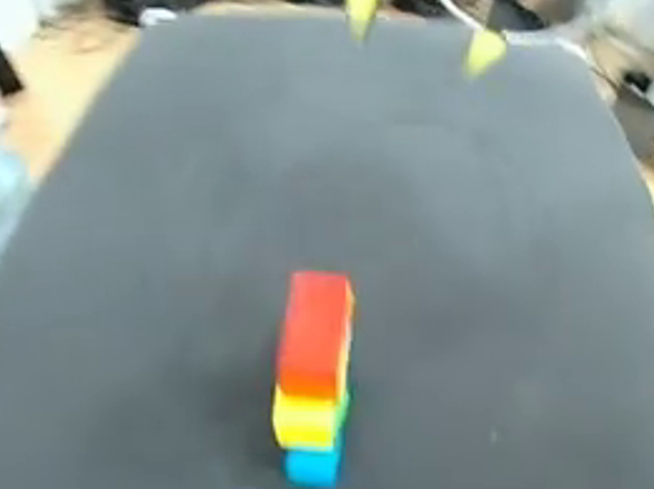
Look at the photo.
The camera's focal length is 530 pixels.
Prompt: Distance of point x=489, y=76 from the lens?
Response: around 26.4 inches

Prompt: Which one's further back, point x=354, y=214 or point x=462, y=372?
Response: point x=354, y=214

Prompt: Give the 3D distance separating point x=489, y=76 and point x=542, y=327.
Response: around 15.4 inches

Prompt: State how much farther from the camera point x=161, y=36 is than point x=542, y=327.
Response: around 12.6 inches

Prompt: Quick one: depth of point x=151, y=389?
Response: around 14.5 inches

